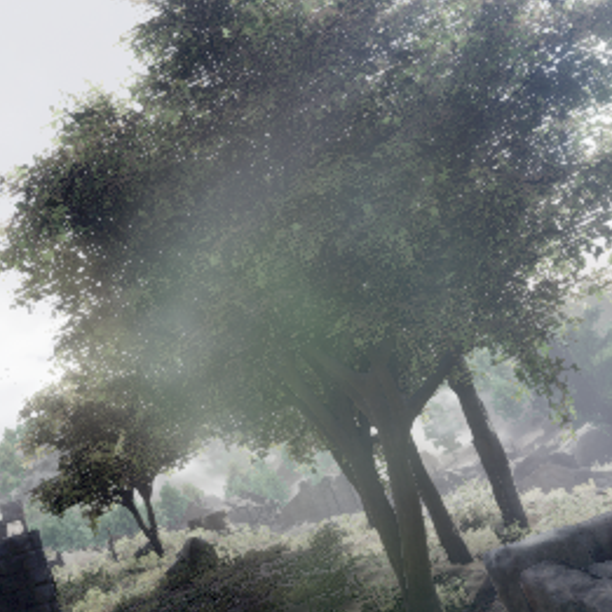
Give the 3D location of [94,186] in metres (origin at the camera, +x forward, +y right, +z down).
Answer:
(8.47, -2.50, -1.38)

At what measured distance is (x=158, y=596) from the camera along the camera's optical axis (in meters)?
19.5

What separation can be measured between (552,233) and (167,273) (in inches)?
180

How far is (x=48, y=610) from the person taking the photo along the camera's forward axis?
12951 mm

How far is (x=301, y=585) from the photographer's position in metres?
14.5

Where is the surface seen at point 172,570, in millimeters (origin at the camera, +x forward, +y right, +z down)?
(21613, -4091, 7930)

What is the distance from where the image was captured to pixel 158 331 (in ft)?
34.2

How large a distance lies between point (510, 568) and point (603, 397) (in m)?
69.8

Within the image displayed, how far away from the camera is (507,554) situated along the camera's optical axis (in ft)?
14.9

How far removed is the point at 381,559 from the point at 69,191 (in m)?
10.8

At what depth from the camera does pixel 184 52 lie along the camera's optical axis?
996cm

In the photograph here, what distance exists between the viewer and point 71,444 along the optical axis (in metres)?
31.0

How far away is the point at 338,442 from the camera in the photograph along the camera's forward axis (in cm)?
1093

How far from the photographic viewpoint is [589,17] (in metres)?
6.70

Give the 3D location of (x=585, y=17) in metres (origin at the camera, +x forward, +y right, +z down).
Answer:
(7.21, 2.19, -2.39)

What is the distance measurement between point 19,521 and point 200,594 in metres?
23.8

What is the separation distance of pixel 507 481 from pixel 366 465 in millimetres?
4174
